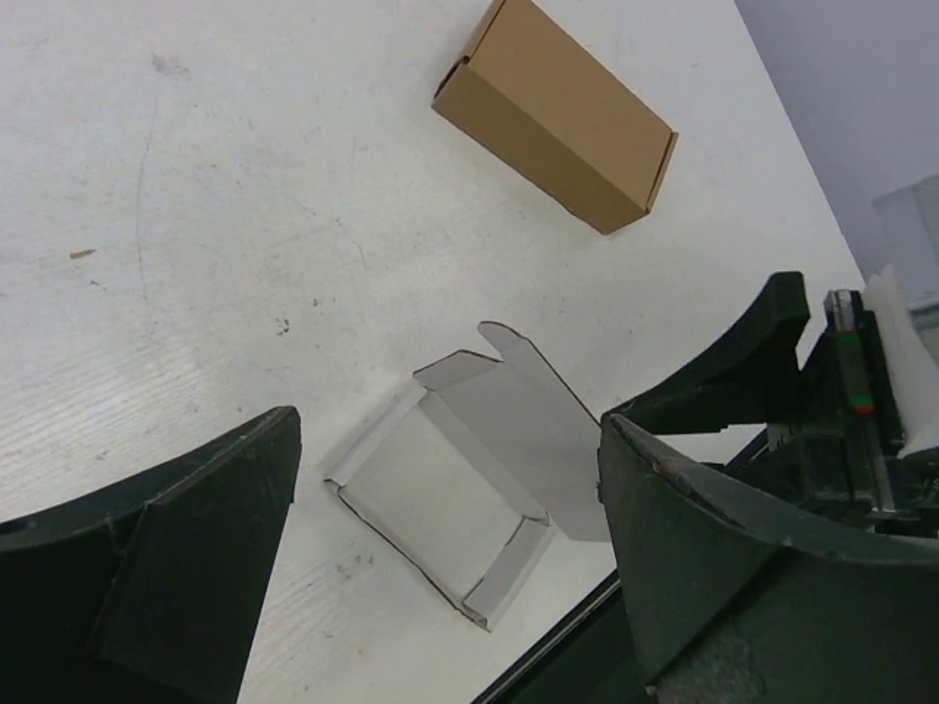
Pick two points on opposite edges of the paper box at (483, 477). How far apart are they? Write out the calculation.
True size ≈ 15.2 cm
Edges: (407, 386), (543, 550)
Apparent size = √((543 − 407)² + (550 − 386)²) = 213 px
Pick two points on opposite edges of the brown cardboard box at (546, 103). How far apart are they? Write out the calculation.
True size ≈ 18.2 cm
Edges: (467, 44), (659, 187)
Apparent size = √((659 − 467)² + (187 − 44)²) = 239 px
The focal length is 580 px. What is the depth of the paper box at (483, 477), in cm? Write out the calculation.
Depth = focal length × true size ÷ apparent size = 580 × 15.2 ÷ 213 = 41.4 cm
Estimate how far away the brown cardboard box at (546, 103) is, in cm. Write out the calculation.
Depth = focal length × true size ÷ apparent size = 580 × 18.2 ÷ 239 = 44.2 cm
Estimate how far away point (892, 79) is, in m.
0.625
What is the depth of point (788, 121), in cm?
65.9
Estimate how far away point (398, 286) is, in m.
0.392
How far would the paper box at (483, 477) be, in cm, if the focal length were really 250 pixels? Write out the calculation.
Depth = focal length × true size ÷ apparent size = 250 × 15.2 ÷ 213 = 17.8 cm
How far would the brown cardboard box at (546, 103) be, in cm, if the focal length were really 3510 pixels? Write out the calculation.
Depth = focal length × true size ÷ apparent size = 3510 × 18.2 ÷ 239 = 267.3 cm
